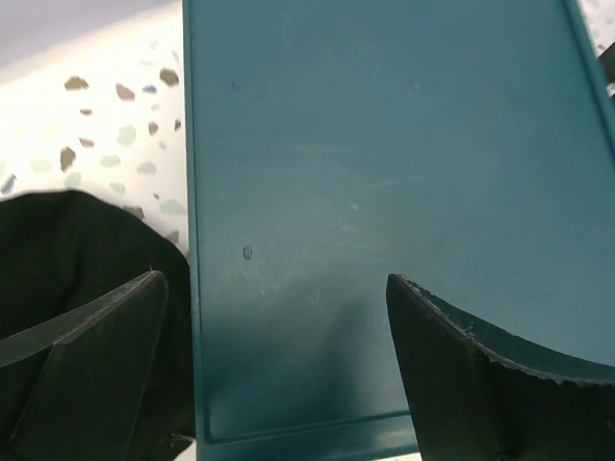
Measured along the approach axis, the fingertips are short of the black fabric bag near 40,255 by 77 mm.
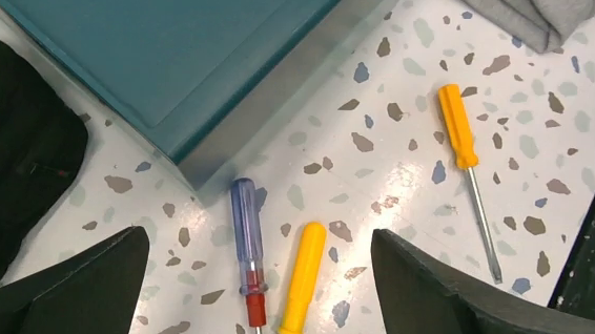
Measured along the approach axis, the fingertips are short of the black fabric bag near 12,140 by 114 mm.
